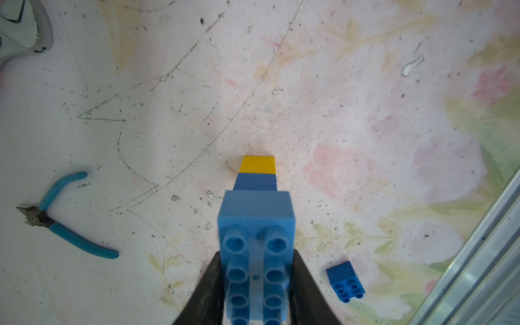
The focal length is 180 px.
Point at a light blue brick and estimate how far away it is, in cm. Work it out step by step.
Position in the image: (257, 221)
Edges: (220, 256), (292, 256)
Size in pixels = 292 - 220 = 72 px
Actual size ≈ 3.0 cm
Distance = focal length * actual size / size in pixels = 180 * 3.0 / 72 = 7.5 cm
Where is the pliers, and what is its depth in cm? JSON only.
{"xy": [46, 221], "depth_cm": 22.7}
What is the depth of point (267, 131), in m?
0.178
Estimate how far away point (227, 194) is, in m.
0.086
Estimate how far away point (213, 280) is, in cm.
7.3
